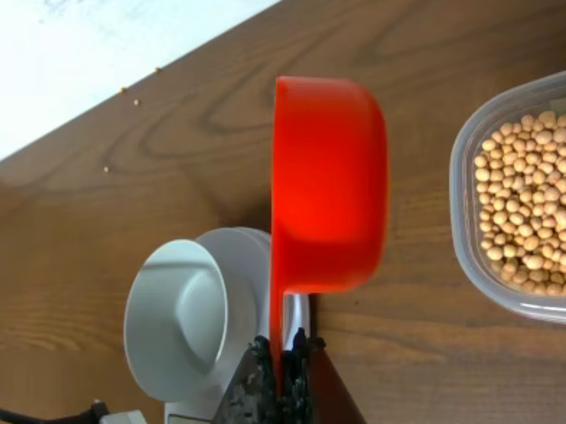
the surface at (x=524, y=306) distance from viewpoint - 218 mm.
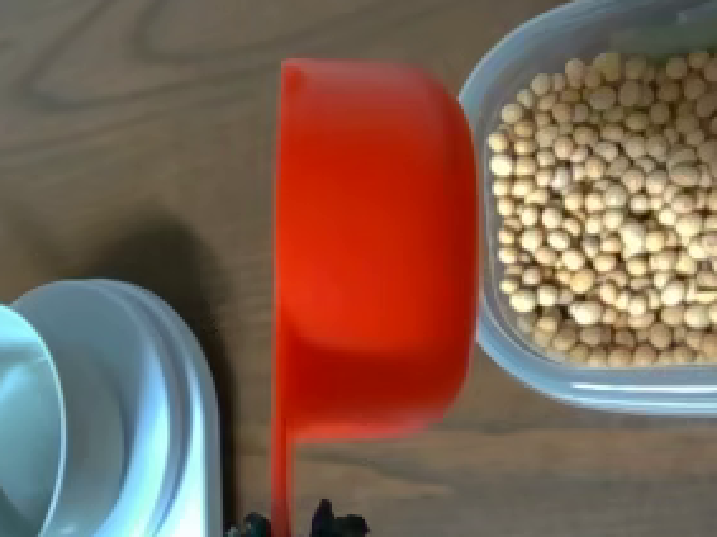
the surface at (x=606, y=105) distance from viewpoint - 260 mm.
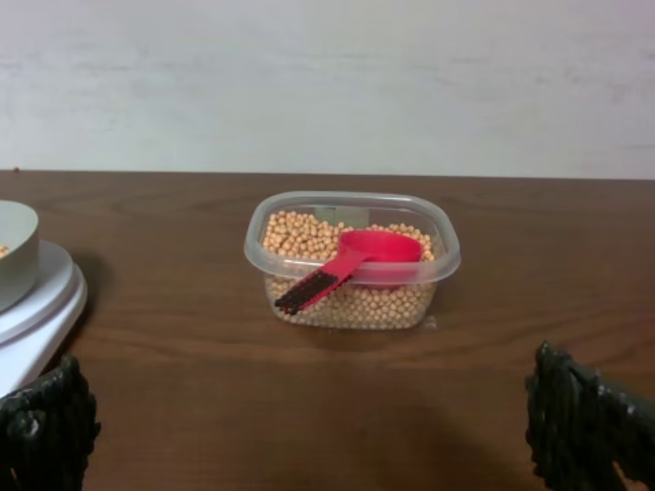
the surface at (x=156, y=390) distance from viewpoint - 293 mm.
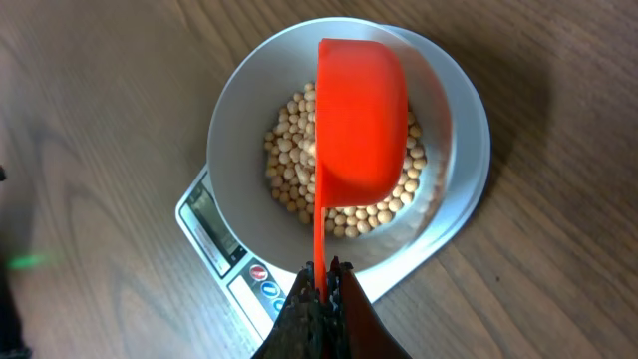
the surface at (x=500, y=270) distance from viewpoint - 188 mm.
